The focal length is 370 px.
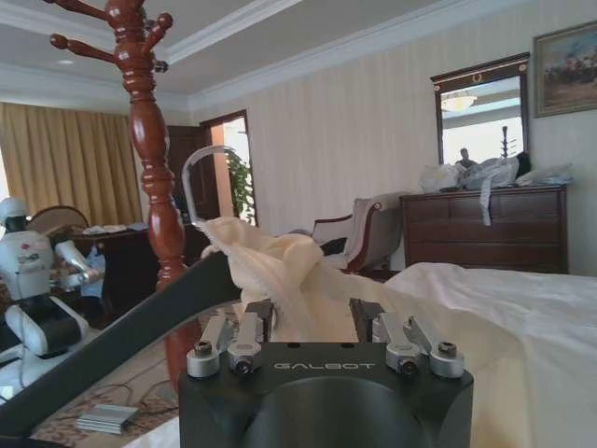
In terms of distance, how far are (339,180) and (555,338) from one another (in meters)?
3.250

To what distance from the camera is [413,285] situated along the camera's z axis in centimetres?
134.4

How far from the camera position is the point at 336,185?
4.029 metres

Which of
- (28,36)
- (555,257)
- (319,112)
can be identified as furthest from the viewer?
(319,112)

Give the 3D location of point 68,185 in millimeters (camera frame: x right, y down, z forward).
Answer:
(-2813, -517, 4508)

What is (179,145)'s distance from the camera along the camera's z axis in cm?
489.3

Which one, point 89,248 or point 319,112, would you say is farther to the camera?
point 319,112

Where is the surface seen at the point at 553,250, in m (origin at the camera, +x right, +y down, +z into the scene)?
(1.803, 0.166, 2.514)

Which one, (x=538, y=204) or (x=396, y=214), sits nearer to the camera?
(x=538, y=204)

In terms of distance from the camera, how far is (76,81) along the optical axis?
412.8 cm

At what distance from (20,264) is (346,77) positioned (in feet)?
10.629

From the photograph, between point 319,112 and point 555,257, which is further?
point 319,112

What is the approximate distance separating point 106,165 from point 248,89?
2.174 metres

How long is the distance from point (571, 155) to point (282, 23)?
259.5 centimetres

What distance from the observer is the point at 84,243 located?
289.5 cm

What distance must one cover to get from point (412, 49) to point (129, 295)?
338.1 cm

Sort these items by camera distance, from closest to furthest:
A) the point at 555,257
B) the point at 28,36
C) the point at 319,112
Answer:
the point at 555,257
the point at 28,36
the point at 319,112

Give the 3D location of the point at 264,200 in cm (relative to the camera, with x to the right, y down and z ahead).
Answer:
(-38.4, -34.1, 469.5)

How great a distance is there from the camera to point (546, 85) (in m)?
2.780

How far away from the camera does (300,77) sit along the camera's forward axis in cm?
411.3

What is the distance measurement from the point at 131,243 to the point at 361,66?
2.778 m

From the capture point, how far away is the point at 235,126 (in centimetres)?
491.7

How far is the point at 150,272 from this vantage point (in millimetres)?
3309
